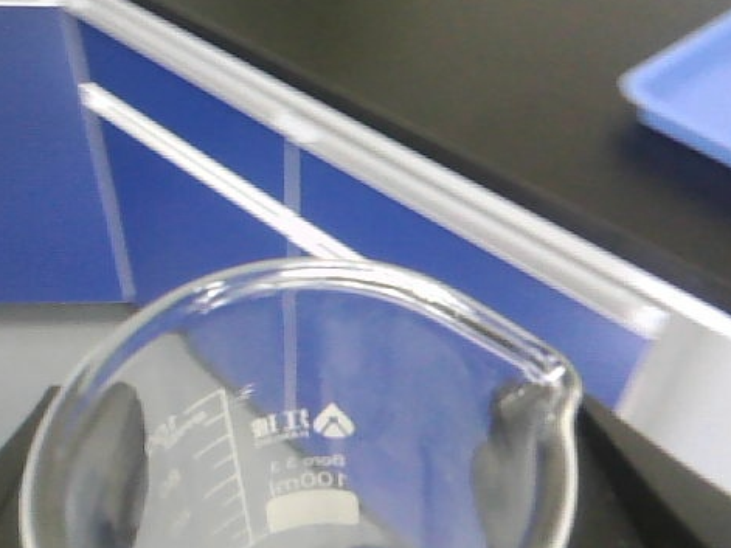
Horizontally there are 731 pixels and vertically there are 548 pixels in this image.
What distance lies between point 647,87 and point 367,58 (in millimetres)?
242

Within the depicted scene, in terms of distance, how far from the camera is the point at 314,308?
4.99 inches

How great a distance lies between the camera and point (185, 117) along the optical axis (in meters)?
0.913

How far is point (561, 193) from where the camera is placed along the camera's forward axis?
23.15 inches

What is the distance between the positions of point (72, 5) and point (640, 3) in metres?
0.669

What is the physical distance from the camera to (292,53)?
707 mm

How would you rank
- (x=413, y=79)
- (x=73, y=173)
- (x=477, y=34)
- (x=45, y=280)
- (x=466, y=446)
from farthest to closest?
(x=45, y=280) → (x=73, y=173) → (x=477, y=34) → (x=413, y=79) → (x=466, y=446)

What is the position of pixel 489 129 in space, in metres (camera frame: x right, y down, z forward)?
(0.103, -0.120, 0.641)

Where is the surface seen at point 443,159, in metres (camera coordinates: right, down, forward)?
(0.064, -0.094, 0.630)

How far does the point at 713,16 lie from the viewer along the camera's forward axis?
0.797 meters

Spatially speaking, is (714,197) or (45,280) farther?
(45,280)

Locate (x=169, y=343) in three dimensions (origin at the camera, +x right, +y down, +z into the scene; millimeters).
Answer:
(-30, 11, 118)

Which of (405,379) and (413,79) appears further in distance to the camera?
(413,79)

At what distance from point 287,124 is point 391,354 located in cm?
66.8

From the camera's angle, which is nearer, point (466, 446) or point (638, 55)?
point (466, 446)

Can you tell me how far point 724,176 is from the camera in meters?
0.606

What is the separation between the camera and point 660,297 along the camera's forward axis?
0.568m

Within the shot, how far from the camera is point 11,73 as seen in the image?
1015 millimetres

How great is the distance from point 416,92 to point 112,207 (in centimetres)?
70.4

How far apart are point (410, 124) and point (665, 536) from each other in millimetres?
575

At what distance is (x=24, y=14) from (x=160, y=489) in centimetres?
99.9

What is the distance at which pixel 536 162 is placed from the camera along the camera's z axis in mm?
613

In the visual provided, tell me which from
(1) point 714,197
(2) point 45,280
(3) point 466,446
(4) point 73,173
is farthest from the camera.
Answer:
(2) point 45,280
